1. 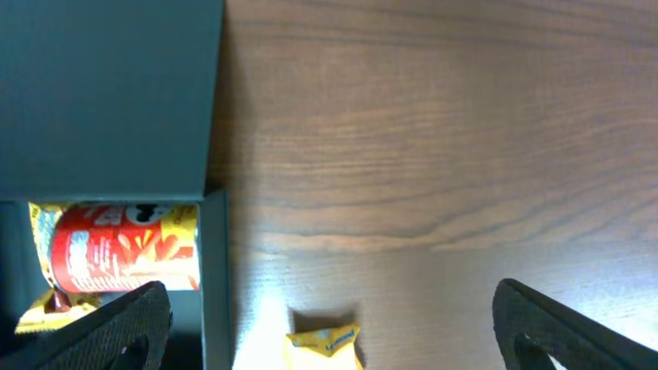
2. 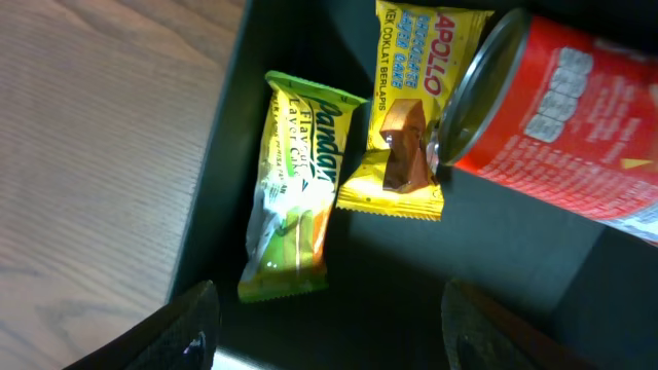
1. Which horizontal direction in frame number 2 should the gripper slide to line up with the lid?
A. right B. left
A
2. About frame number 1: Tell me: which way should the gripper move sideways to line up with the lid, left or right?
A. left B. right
A
